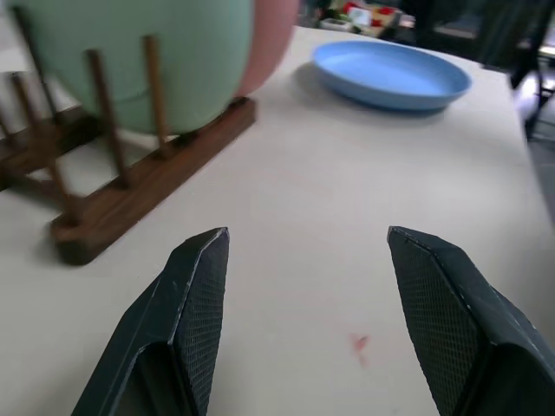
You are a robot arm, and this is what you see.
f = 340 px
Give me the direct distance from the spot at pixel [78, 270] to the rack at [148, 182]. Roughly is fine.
Roughly 7 cm.
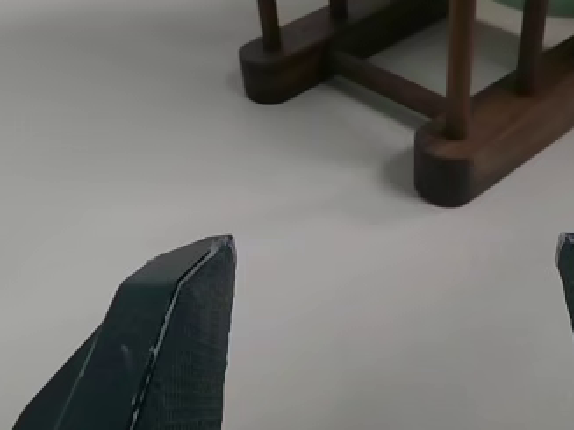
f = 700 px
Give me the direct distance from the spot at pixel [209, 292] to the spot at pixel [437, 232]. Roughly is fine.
Roughly 14 cm.
